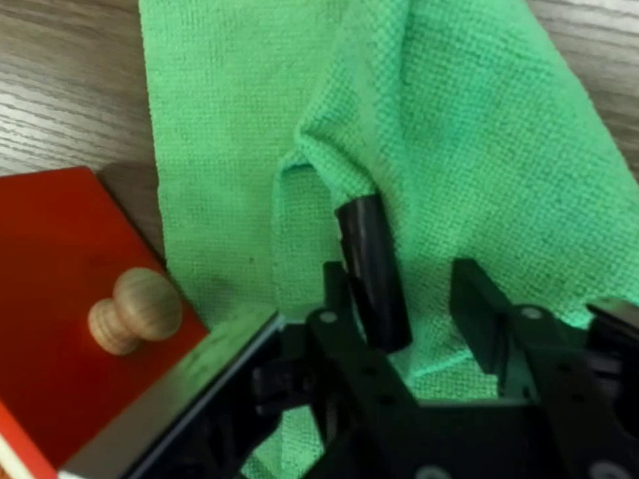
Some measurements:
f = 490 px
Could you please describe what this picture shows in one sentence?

A black gripper is positioned over a green cloth that partly covers a black rod-like object, beside a red item with a wooden knob, on a wood-grain surface.

Report the depth value at the surface at (442, 233).

16.1 cm

From the camera, how far is the wooden knob located at (147, 307)?

14.1 cm

Which is closer to the camera if you compare the surface at (608, 259) and the surface at (163, 457)?

the surface at (163, 457)

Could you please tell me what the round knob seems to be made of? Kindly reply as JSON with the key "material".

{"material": "wood"}

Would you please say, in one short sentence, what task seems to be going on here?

The gripper seems to be reaching for a black, rod-like object that is partly covered by a cloth.

